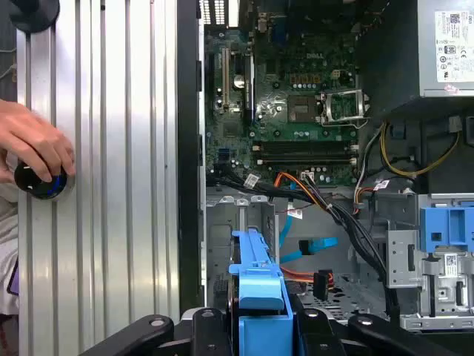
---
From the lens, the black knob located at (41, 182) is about 41.3 centimetres away.
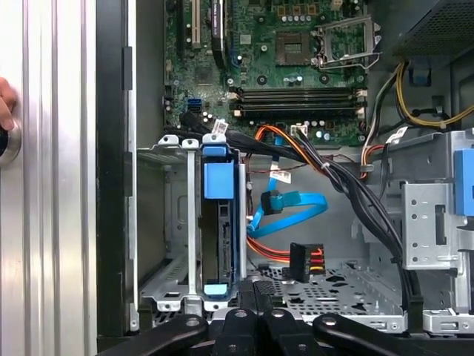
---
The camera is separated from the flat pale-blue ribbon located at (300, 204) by 18.3 centimetres.
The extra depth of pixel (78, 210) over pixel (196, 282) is 16.3 centimetres.
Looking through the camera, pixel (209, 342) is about 10.4 centimetres away.
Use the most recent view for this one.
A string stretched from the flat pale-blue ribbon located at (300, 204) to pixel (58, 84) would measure 36.9 centimetres.
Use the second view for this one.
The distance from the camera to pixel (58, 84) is 38.5 centimetres.
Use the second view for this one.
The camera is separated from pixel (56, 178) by 38.3 centimetres.
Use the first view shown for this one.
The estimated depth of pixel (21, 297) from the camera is 45.5 centimetres.
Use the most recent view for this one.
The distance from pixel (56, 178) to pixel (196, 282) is 27.5 centimetres.
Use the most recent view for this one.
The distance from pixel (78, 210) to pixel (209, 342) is 34.1 centimetres.
